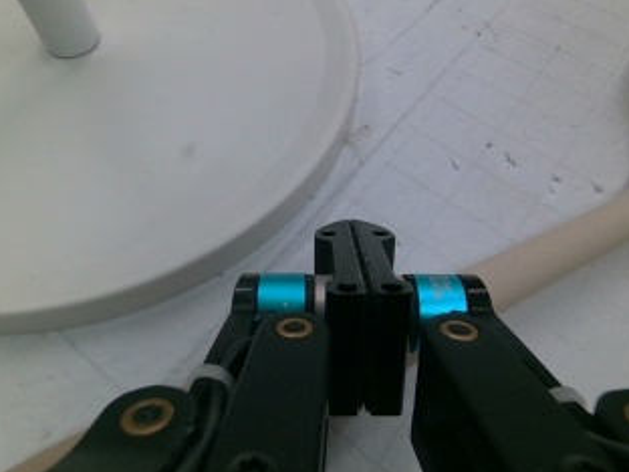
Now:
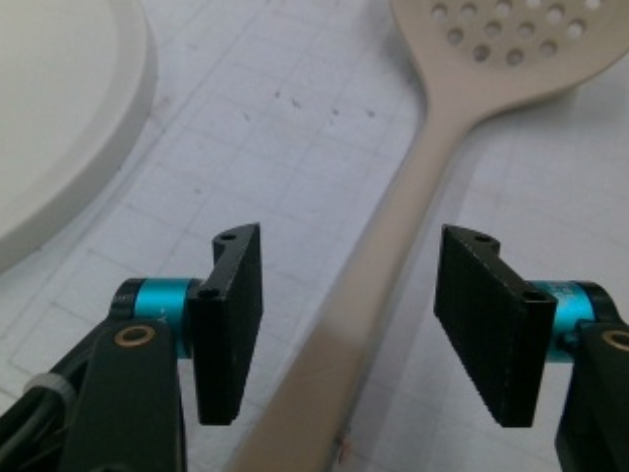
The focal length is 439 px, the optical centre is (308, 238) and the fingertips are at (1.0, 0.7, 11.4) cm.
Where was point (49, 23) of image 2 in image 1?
[256, 21]
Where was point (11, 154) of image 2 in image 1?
[209, 162]
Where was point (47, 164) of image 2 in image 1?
[246, 181]
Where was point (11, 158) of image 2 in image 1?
[209, 167]
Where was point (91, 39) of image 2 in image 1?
[298, 46]
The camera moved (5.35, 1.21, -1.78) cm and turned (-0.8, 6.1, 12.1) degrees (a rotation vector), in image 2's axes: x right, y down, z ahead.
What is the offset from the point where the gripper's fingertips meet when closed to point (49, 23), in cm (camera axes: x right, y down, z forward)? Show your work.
In image 1: (256, 21)
Lens distortion: small
Without the rotation = (256, 21) rotated by (0.8, -6.1, -12.1) degrees = (161, 29)
Parallax in x = 161 - 49 = 112 px
Pixels from centre = 161 - 308 = -147 px
Depth = (focal length × move right - pixels from centre × move ahead) / parallax = (439 × 5.35 - (-147) × (-1.78)) / 112 = (2348.65 - 261.66) / 112 = 2086.99 / 112 = 18.6 cm
Right of the camera ≈ -11.1 cm
Down from the camera ≈ -9.3 cm
Offset = (right, down, depth) - fingertips = (-11.1, -9.3, 18.6) - (1.0, 0.7, 11.4) = (-12.1, -10.0, 7.2) cm
Between the fingers? no
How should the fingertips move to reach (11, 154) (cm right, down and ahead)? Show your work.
In image 1: (209, 162)
Lens distortion: small
Without the rotation = (209, 162) rotated by (0.8, -6.1, -12.1) degrees = (143, 181)
Parallax in x = 143 - 11 = 132 px
Pixels from centre = 143 - 308 = -165 px
Depth = (focal length × move right - pixels from centre × move ahead) / parallax = (439 × 5.35 - (-165) × (-1.78)) / 132 = (2348.65 - 293.7) / 132 = 2054.95 / 132 = 15.6 cm
Right of the camera = (x - centre x) × depth / focal length = (11 - 308) × 15.6 / 439 = -10.6 cm
Down from the camera = (y - centre y) × depth / focal length = (154 - 238) × 15.6 / 439 = -3.0 cm
Offset = (right, down, depth) - fingertips = (-10.6, -3.0, 15.6) - (1.0, 0.7, 11.4) = (-11.6, -3.7, 4.2) cm
Between the fingers? no
